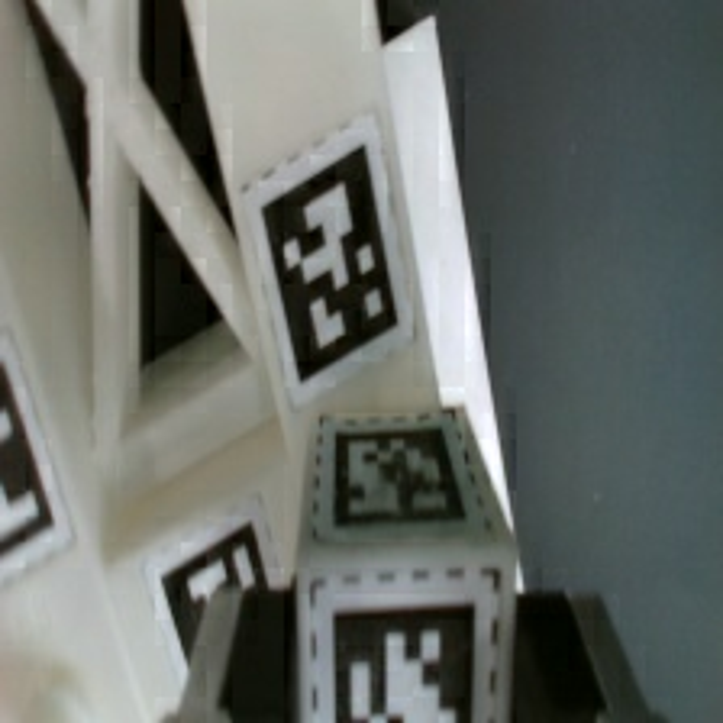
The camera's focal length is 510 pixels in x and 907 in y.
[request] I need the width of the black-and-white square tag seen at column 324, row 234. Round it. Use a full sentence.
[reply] The real width of the black-and-white square tag seen at column 324, row 234 is roughly 2 cm.
